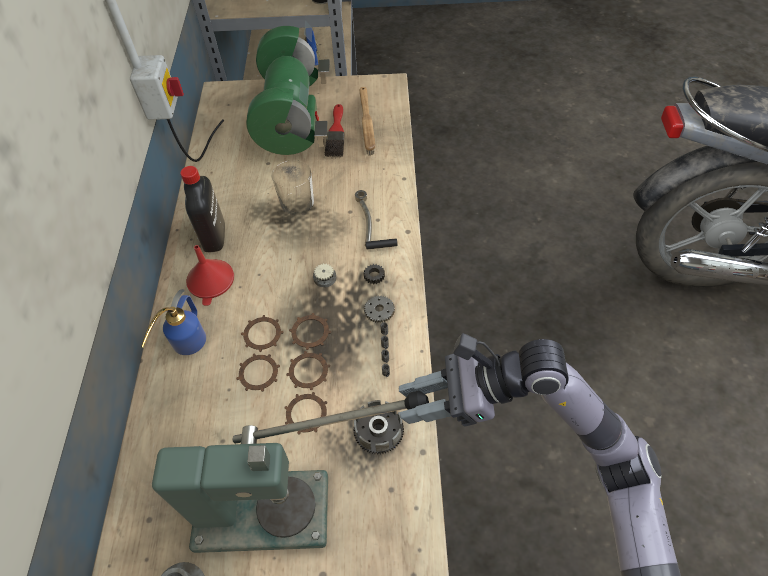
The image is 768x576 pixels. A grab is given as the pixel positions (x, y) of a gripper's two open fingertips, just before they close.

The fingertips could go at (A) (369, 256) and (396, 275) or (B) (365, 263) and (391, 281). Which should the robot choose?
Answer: B

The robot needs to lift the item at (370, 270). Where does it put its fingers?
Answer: [[358, 277], [389, 275]]

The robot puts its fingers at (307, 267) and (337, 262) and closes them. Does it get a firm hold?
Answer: No

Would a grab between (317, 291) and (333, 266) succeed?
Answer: Yes

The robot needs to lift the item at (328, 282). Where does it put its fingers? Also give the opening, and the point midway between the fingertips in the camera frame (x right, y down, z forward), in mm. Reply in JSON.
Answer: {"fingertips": [[309, 281], [339, 275]], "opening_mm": 73, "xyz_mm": [-143, -23, 1473]}

